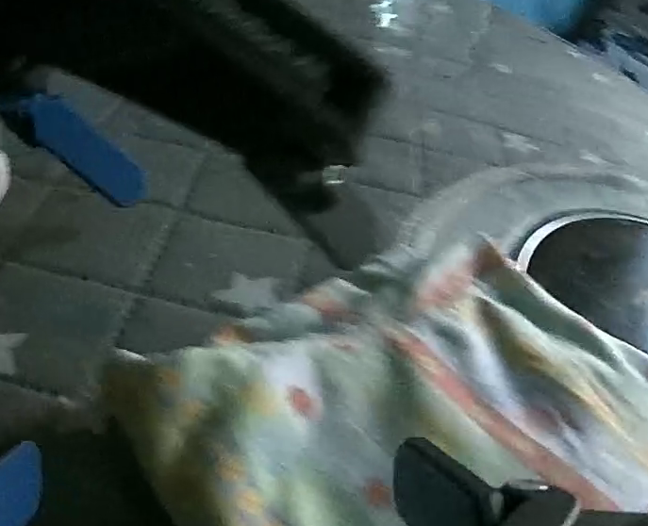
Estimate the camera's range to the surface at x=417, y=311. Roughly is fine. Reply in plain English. Close to 237 mm.
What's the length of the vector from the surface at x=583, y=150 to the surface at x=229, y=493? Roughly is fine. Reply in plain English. About 371 mm, straight-line.
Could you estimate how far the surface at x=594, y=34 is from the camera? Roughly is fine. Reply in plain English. Maybe 1660 mm.
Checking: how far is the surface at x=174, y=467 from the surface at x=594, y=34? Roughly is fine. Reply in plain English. 1789 mm
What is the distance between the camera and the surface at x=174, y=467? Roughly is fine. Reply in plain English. About 171 mm.
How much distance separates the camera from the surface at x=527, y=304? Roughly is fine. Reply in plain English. It's 262 mm away.
